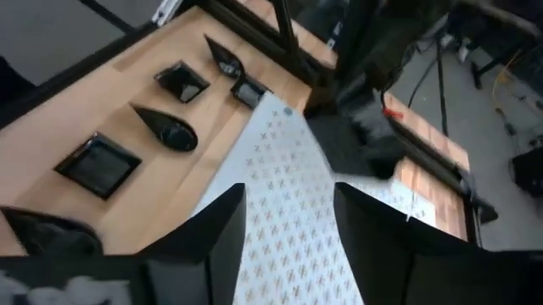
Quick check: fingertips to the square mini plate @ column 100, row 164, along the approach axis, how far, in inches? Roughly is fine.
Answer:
7 inches
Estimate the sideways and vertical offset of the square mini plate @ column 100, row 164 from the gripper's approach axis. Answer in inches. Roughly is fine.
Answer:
Left 8 inches, down 3 inches
